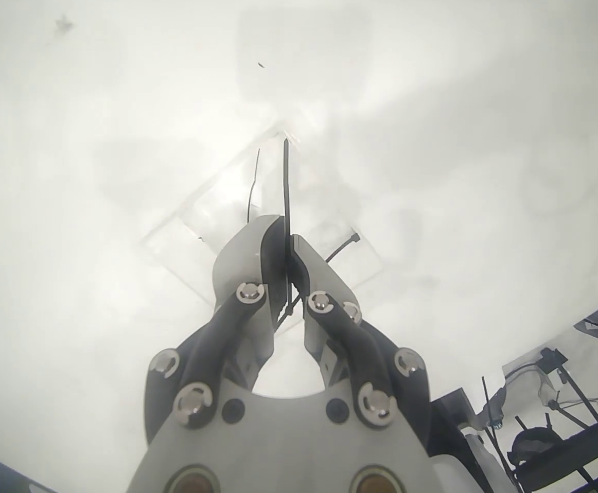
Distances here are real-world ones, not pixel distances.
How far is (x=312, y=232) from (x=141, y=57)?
0.455 ft

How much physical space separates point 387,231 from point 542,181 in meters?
0.114

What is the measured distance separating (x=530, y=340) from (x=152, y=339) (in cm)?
34.5

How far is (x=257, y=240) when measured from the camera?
11.4 cm

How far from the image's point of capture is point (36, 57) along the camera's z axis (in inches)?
4.45

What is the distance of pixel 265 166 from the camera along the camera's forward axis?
0.487ft

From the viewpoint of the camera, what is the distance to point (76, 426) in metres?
0.246

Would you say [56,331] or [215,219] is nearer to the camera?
[215,219]

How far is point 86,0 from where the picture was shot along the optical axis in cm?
10.5

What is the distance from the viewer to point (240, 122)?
0.450ft

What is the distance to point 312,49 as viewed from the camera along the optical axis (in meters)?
0.124

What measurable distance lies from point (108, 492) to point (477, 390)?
2.923 feet

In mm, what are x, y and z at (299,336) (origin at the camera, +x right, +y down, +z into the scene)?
(0, 76, 208)

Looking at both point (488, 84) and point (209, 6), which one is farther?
point (488, 84)

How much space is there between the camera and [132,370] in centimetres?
21.3

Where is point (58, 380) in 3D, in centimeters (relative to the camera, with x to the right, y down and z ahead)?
(-22.9, 12.9, 21.5)

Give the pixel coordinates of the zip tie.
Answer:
[285, 184]

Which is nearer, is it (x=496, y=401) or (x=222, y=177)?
(x=222, y=177)
